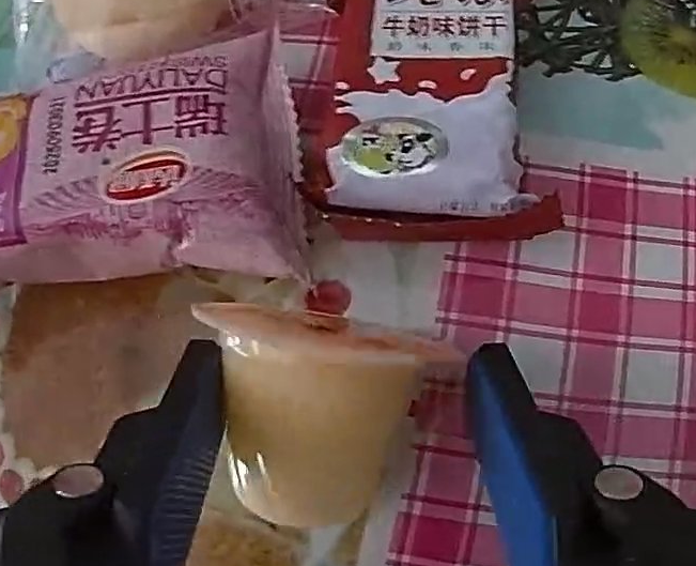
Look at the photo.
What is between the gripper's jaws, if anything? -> A small sealed cup with pale orange contents
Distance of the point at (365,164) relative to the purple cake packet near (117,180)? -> Around 5.1 centimeters.
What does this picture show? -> A two-fingered gripper is positioned around a small sealed cup on a patterned tablecloth, with packaged snacks nearby.
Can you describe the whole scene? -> Several packaged snacks lie on a tablecloth with pink and white checks and printed pictures. A pinkish-purple packet and a red and white packet are behind a small clear cup with pale orange contents. The dark jaws of a gripper, one with a blue inner side, are on either side of the cup.
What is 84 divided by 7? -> 84 divided by 7 is 12.
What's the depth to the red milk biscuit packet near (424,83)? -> Looks like 13.2 centimeters.
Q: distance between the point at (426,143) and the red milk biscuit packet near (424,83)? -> Roughly 1.5 centimeters in a straight line.
